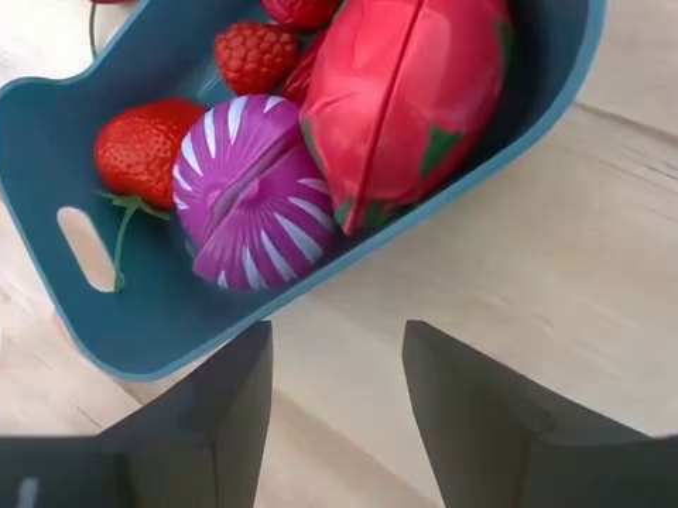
Input: Find which of pixel x=16, y=102 and pixel x=291, y=401 lies farther from the camera.
Output: pixel x=291, y=401
Input: pixel x=243, y=270 or pixel x=435, y=376 nearer to camera
Output: pixel x=435, y=376
Input: Pick the nearer of pixel x=476, y=92 and pixel x=106, y=263.
Output: pixel x=476, y=92
Input: Where along the depth axis is pixel x=356, y=330, counting from the camera in cm? Digits only.
Output: 16.3
